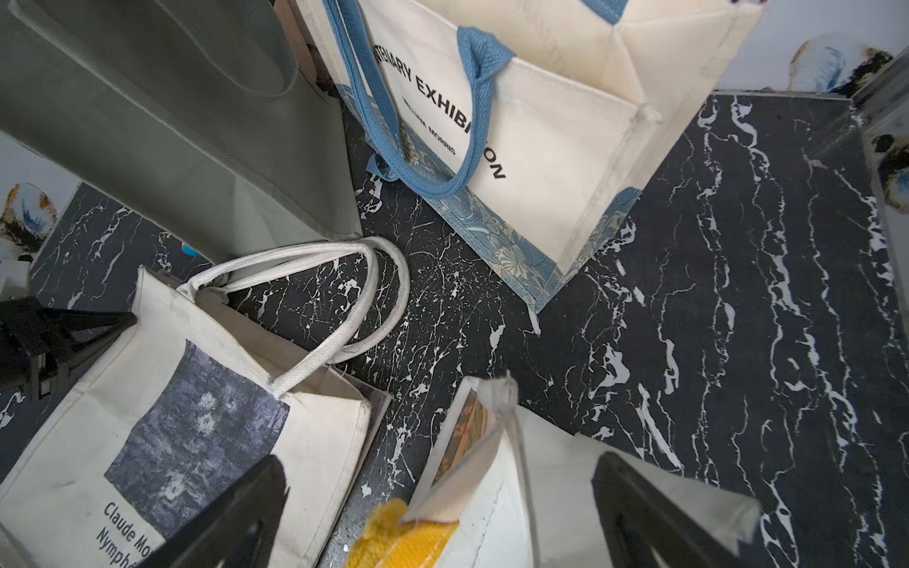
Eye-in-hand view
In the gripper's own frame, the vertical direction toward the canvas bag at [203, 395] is down.
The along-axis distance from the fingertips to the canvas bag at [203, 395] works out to 21.7 cm.
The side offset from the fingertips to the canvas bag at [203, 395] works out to 28.2 cm to the left.
